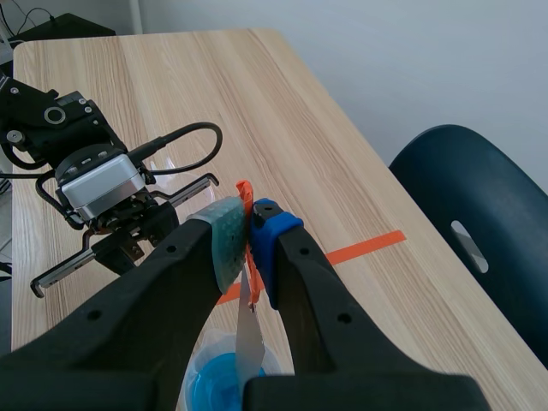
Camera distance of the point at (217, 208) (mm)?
112 mm from the camera.
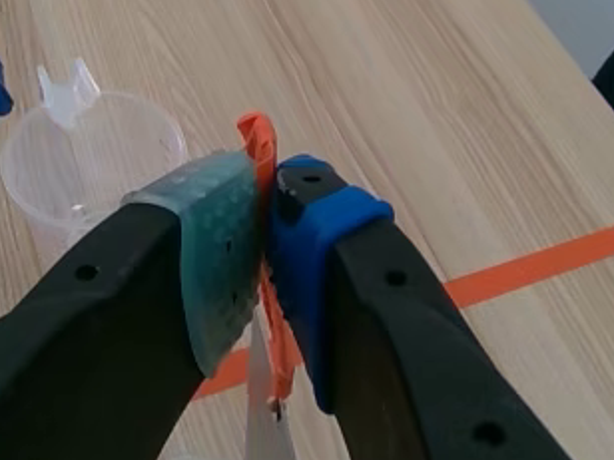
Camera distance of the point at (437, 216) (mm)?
525 mm from the camera.
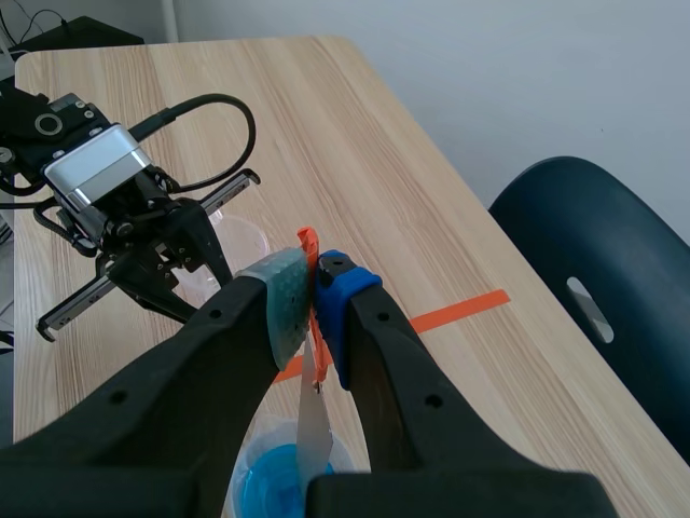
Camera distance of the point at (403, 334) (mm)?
85 mm from the camera.
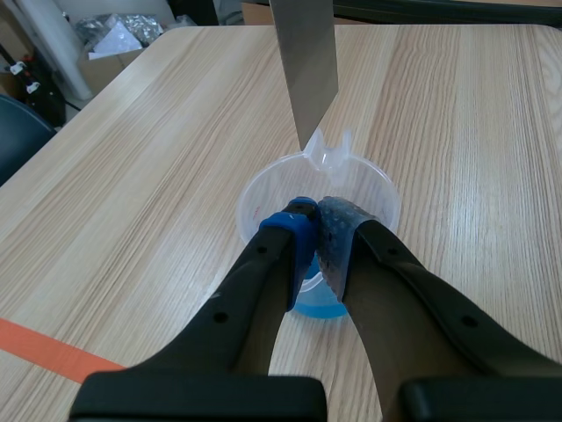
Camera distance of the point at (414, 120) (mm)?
365 mm from the camera.
